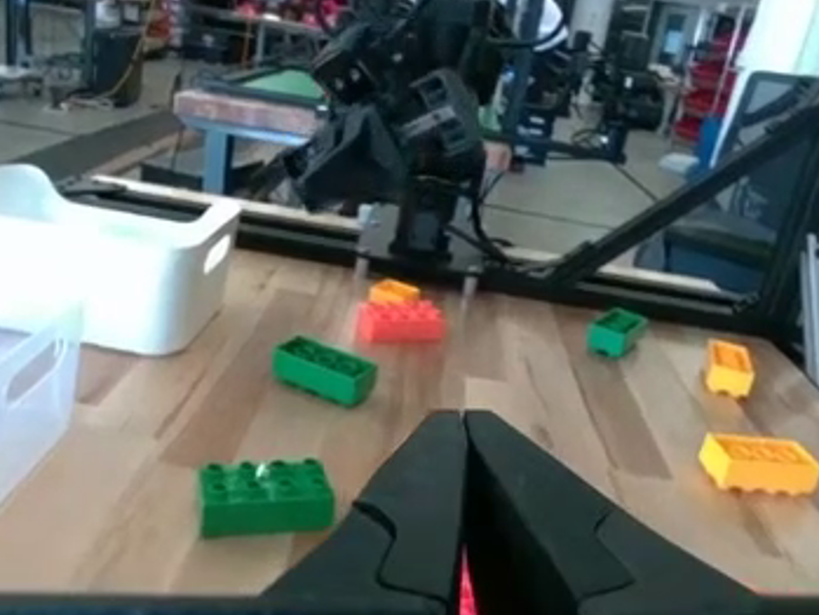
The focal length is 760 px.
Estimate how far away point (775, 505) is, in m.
0.463
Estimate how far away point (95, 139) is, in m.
4.344
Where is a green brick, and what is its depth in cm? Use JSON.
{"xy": [616, 332], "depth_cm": 64.5}
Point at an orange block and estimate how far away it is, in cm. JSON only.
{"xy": [756, 463], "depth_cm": 46.7}
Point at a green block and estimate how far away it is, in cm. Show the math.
Position in the image: (261, 496)
Edges: (200, 502), (331, 493)
Size in pixels = sqrt((331 - 200)^2 + (502 - 493)^2) = 131 px
Actual size ≈ 6.2 cm
Distance from the camera = focal length * actual size / size in pixels = 760 * 6.2 / 131 = 36.0 cm
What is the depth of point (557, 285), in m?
0.745
